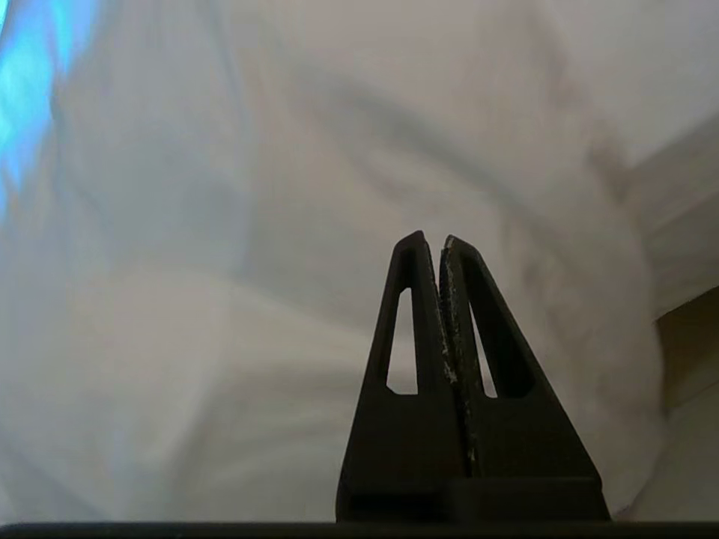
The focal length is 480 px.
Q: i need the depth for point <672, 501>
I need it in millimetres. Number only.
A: 659
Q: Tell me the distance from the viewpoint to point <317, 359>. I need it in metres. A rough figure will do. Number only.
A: 0.28
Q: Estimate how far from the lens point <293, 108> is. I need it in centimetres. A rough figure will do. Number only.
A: 27
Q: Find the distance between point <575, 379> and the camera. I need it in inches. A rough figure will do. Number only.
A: 11
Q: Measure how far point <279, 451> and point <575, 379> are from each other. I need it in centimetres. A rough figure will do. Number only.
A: 18
